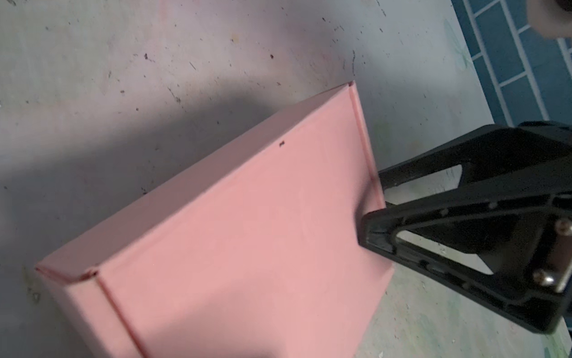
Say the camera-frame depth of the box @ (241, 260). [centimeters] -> About 10.1 cm.
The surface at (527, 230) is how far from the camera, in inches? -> About 5.7 in.
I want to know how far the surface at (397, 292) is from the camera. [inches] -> About 10.4 in.
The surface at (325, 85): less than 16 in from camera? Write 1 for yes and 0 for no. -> 1
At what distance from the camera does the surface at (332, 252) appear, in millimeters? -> About 142 mm.
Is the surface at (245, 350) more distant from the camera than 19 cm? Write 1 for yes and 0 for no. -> 0
